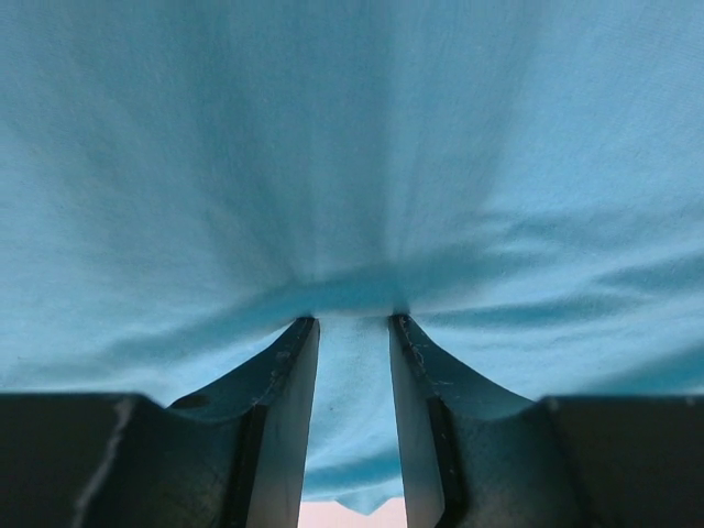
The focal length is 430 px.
Q: Estimate how far from the lens the spot at pixel 562,113 is. Answer in m.
A: I'd say 0.102m.
Q: Estimate how far from the lens the spot at pixel 517,284 is. Answer in m.
A: I'd say 0.144m.
Q: Estimate how far from the lens the spot at pixel 62,76 is. Answer in m.
A: I'd say 0.091m.
Q: Estimate how far from the lens the spot at pixel 88,355 is. Answer in m.
A: I'd say 0.161m.
Q: Estimate how far from the lens the spot at pixel 91,332 is. Answer in m.
A: I'd say 0.152m.
Q: Estimate how far from the lens the spot at pixel 151,135 is. Answer in m.
A: I'd say 0.101m.
